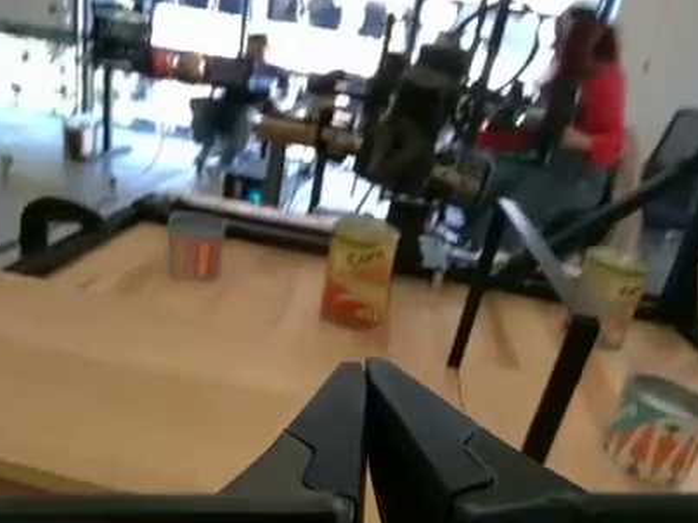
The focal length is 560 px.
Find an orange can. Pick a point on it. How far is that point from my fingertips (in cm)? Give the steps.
Where the fingertips would meet: pixel (362, 384), depth ≈ 11.0 cm
Orange can: pixel (364, 238), depth ≈ 53.1 cm
Forward = object depth - fingertip depth = 53.1 - 11.0 = 42.1 cm
Right of the fingertips ≈ 4.1 cm
Down from the fingertips ≈ -6.5 cm
Straight-line distance = sqrt(forward^2 + right^2 + down^2) = sqrt(42.1^2 + 4.1^2 + (-6.5)^2) = 42.8 cm
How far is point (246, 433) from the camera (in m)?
0.32
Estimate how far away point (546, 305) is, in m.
0.72
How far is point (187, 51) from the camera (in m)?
3.76
